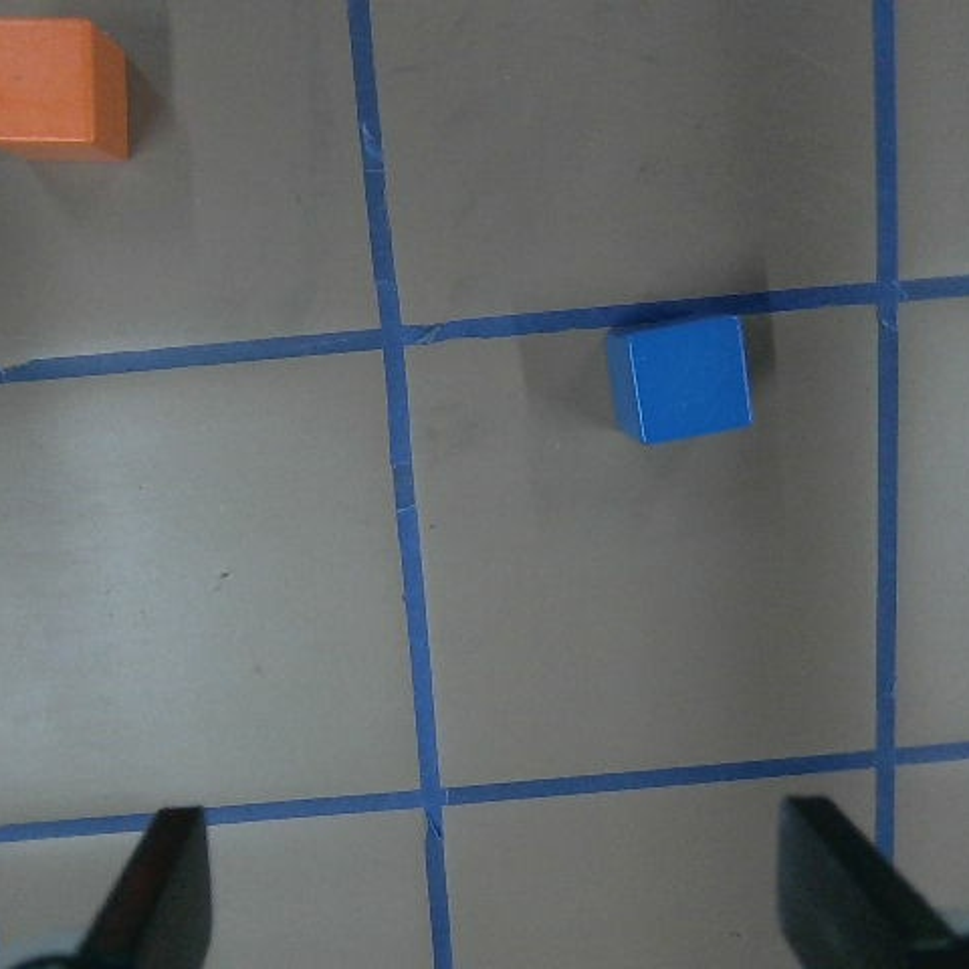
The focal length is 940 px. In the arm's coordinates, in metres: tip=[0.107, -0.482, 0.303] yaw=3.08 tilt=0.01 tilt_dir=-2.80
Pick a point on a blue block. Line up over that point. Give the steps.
Blue block: at (681, 384)
Where the gripper would land: (440, 533)
Offset right in the image ≈ 0.103 m
Offset up in the image ≈ 0.071 m
Image right, in the arm's axes = (cos(yaw), sin(yaw)) = (cos(3.08), sin(3.08)) = (-0.998, 0.062)
Image up, in the arm's axes = (-sin(yaw), cos(yaw)) = (-0.062, -0.998)
Move = offset right × image right + offset up × image up = 0.103 × (-0.998, 0.062) + 0.071 × (-0.062, -0.998) = (-0.107, -0.064) m
Goal = tip + move = (0.107, -0.482) + (-0.107, -0.064) = (0.000, -0.546) m
Distance to move = √((-0.107)² + (-0.064)²) = 0.125 m
Already lined up (within 0.02 m)? 0.125 ≥ 0.02, so no
